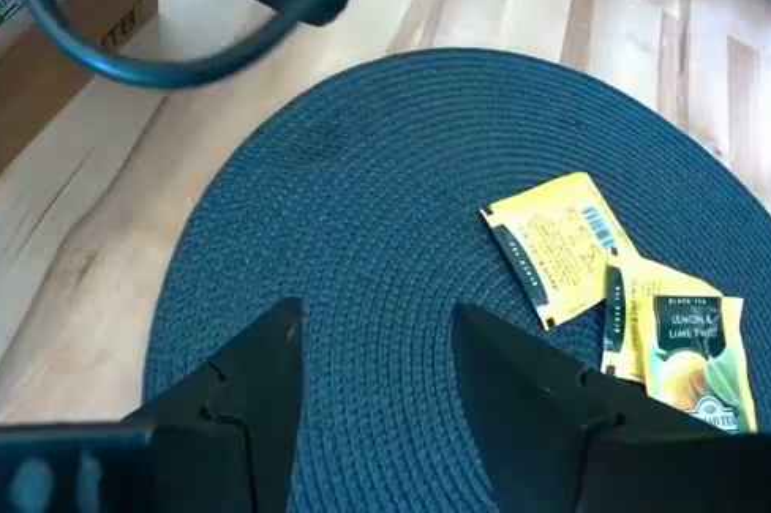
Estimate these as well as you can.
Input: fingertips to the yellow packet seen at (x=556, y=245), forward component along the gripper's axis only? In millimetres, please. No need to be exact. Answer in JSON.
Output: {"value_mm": 141}
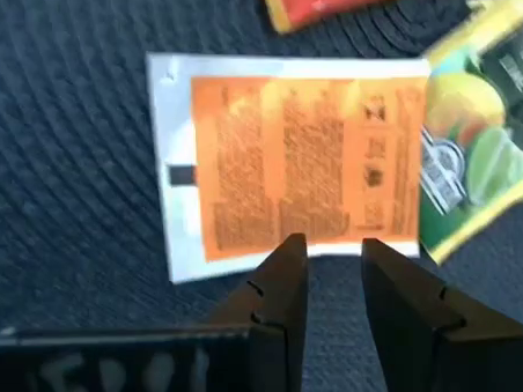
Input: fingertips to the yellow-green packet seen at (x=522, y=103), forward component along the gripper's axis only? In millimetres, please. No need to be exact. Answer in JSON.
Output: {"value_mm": 32}
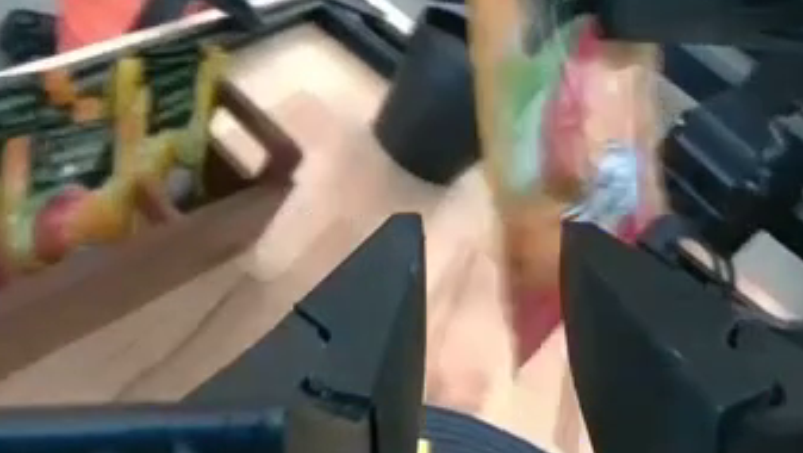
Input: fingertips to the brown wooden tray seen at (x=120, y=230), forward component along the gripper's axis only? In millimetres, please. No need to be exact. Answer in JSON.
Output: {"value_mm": 188}
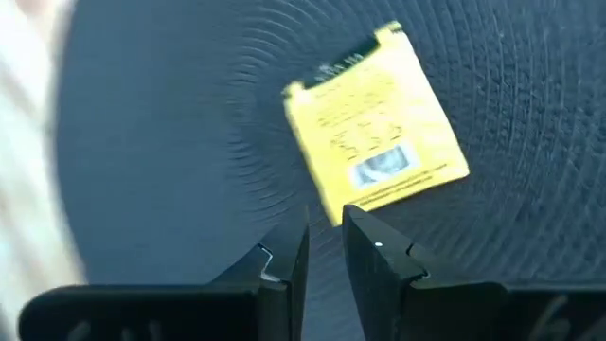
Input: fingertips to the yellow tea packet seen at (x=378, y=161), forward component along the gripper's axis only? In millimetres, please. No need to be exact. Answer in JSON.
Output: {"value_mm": 41}
